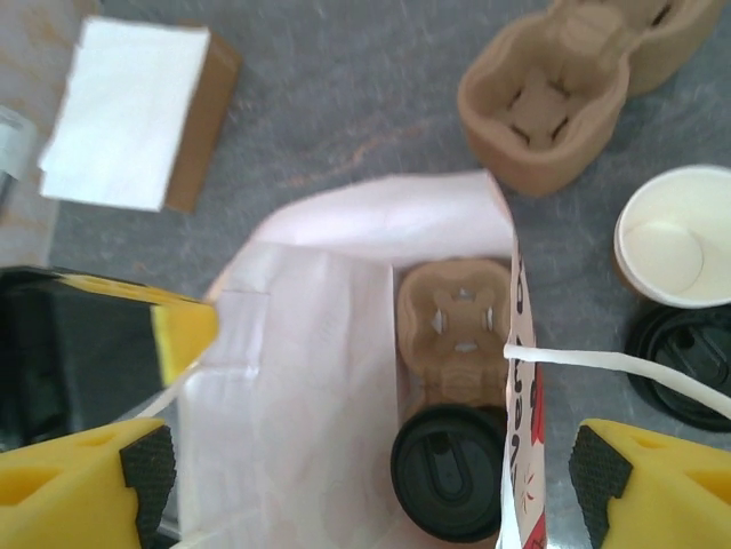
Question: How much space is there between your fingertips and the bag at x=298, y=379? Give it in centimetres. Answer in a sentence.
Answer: Measured from the fingertips, the bag at x=298, y=379 is 18.6 centimetres away.

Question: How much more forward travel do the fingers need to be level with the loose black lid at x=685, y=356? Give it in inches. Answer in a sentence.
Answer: The approach-axis offset between the TCP and the loose black lid at x=685, y=356 is 7.7 inches.

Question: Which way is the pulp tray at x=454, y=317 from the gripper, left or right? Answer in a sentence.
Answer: The side of the gripper that the pulp tray at x=454, y=317 is on is the right.

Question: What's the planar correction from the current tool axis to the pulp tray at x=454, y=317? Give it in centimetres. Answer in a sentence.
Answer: To center the pulp tray at x=454, y=317 on the tool axis, the gripper moves 7.7 centimetres right and 14.7 centimetres down.

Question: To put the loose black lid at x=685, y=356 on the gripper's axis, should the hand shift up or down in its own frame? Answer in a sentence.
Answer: In gripper coordinates, pointing straight at the loose black lid at x=685, y=356 requires the gripper to move down.

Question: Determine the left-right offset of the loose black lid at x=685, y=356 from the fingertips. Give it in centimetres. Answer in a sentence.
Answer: For the fingers to line up with the loose black lid at x=685, y=356, the hand should shift 23.2 centimetres right.

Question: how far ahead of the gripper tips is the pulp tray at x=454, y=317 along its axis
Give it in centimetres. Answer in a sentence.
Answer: Only counting the approach direction, the pulp tray at x=454, y=317 is forward of the fingertip plane by 28.4 centimetres.

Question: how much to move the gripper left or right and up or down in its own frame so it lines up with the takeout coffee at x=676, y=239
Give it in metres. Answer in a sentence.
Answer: The sideways and vertical offset from the gripper's axis to the takeout coffee at x=676, y=239 is 0.244 metres right and 0.060 metres down.

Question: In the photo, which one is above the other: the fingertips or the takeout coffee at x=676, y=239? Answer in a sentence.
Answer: In the photo, the takeout coffee at x=676, y=239 is above the fingertips.

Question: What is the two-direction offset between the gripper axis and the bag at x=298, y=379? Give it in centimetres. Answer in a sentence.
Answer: Aligning the claw with the bag at x=298, y=379 in the gripper frame takes 4.4 centimetres left and 10.6 centimetres down.

